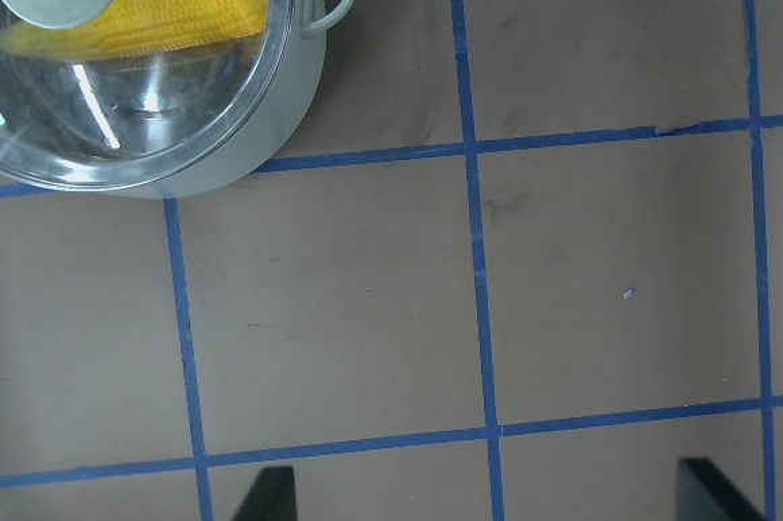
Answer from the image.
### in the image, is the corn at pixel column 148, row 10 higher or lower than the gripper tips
higher

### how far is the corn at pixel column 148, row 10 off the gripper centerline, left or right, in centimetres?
left: 19.5 centimetres

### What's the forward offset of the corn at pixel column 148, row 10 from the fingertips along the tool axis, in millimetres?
255 millimetres

